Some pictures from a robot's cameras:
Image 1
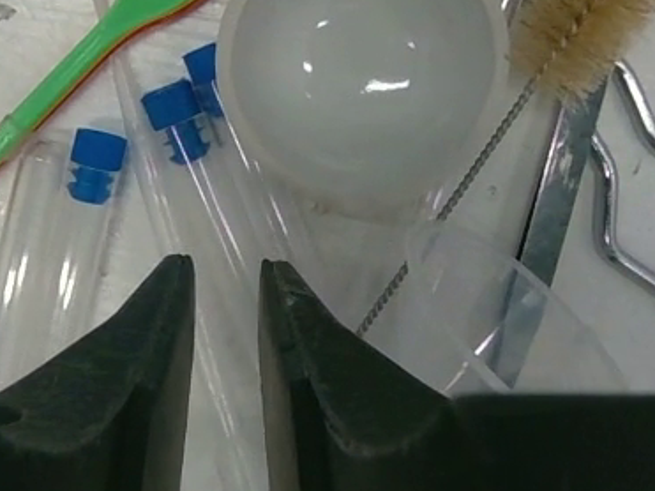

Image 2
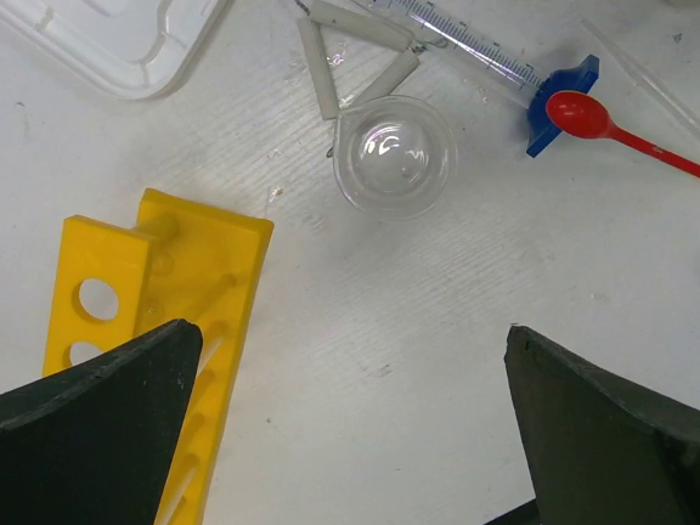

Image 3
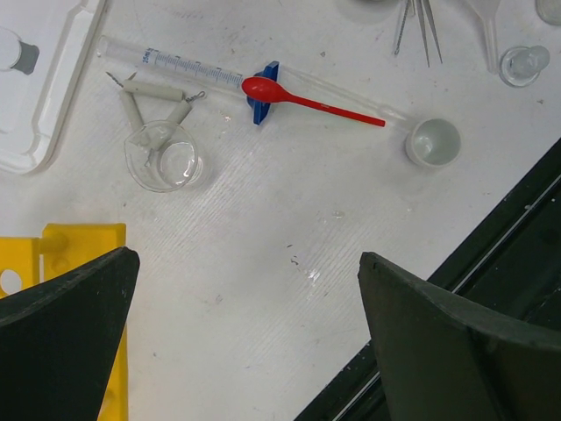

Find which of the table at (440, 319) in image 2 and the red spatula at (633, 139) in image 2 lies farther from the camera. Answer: the table
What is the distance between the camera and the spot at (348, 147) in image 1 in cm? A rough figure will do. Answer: 18 cm
